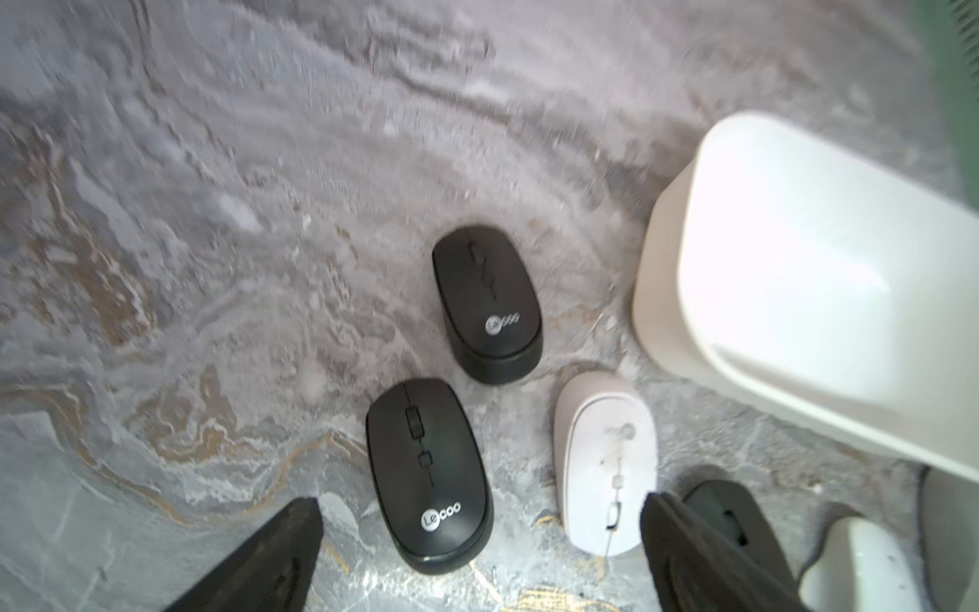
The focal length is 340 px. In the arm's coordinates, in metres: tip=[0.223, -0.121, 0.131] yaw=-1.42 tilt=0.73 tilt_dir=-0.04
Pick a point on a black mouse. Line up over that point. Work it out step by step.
Black mouse: at (423, 451)
Spot straight below the gripper: (454, 460)
Offset right in the picture: about -0.016 m
Offset up in the picture: about 0.003 m
Picture right, in the arm's axes = (cos(yaw), sin(yaw)) = (cos(-1.42), sin(-1.42)) = (0.150, -0.989)
Picture up, in the arm's axes = (-sin(yaw), cos(yaw)) = (0.989, 0.150)
Move = offset right * picture right + offset up * picture up = -0.016 * (0.150, -0.989) + 0.003 * (0.989, 0.150) = (0.001, 0.016) m
Target = tip + move = (0.223, -0.121) + (0.001, 0.016) = (0.224, -0.105) m
Length of the move = sqrt(0.001^2 + 0.016^2) = 0.016 m
Lined up to begin with (within 0.02 m)? 0.016 < 0.02, so yes
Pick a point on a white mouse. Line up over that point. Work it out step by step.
White mouse: at (607, 460)
Spot straight below the gripper: (454, 460)
Offset right in the picture: about 0.083 m
Offset up in the picture: about -0.002 m
Picture right, in the arm's axes = (cos(yaw), sin(yaw)) = (cos(-1.42), sin(-1.42)) = (0.150, -0.989)
Picture up, in the arm's axes = (-sin(yaw), cos(yaw)) = (0.989, 0.150)
Move = offset right * picture right + offset up * picture up = 0.083 * (0.150, -0.989) + (-0.002) * (0.989, 0.150) = (0.010, -0.082) m
Target = tip + move = (0.223, -0.121) + (0.010, -0.082) = (0.233, -0.203) m
Length of the move = sqrt(0.010^2 + (-0.082)^2) = 0.083 m
Lined up to begin with (within 0.02 m)? 0.083 >= 0.02, so no
